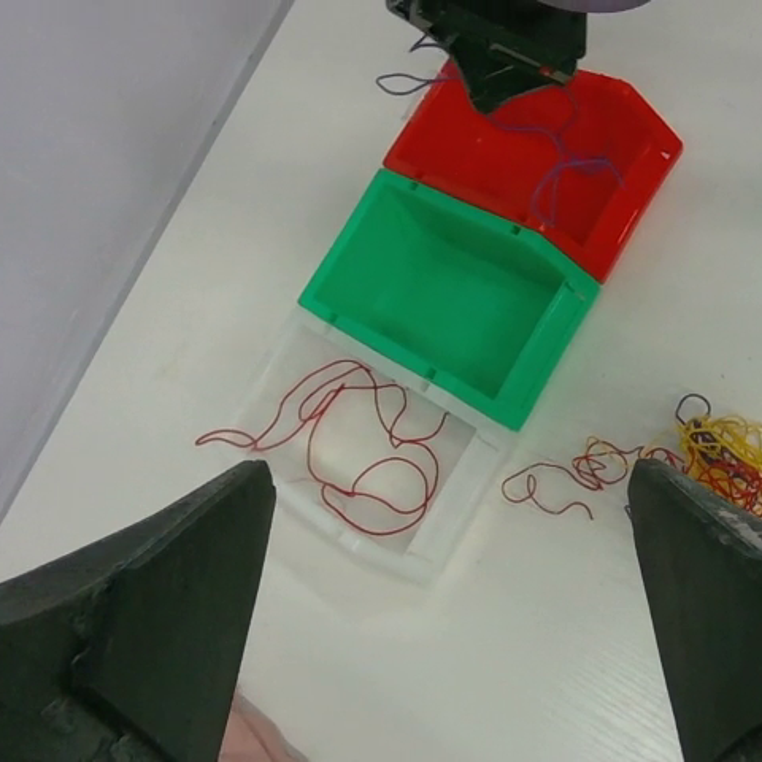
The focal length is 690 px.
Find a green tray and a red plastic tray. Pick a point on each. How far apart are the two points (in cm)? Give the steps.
Green tray: pixel (440, 284), depth ~ 55.7 cm
Red plastic tray: pixel (483, 157), depth ~ 57.1 cm
Difference across the image ~ 11.4 cm
Depth difference = 57.1 - 55.7 = 1.4 cm
Total distance = sqrt(difference across the image**2 + depth difference**2) = sqrt(11.4**2 + 1.4**2) = 11.5 cm
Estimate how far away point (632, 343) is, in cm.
49.8
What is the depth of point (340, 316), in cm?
48.7
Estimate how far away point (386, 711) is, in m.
0.49
